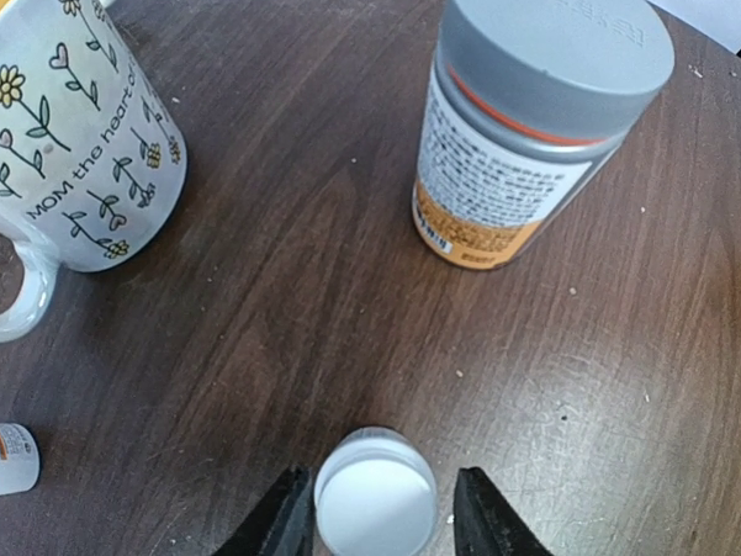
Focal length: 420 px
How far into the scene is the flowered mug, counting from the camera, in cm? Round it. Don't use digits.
nine centimetres
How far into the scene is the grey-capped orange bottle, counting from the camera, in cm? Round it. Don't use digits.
eight centimetres
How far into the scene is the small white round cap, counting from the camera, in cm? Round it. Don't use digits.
eight centimetres
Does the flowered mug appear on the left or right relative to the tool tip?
left
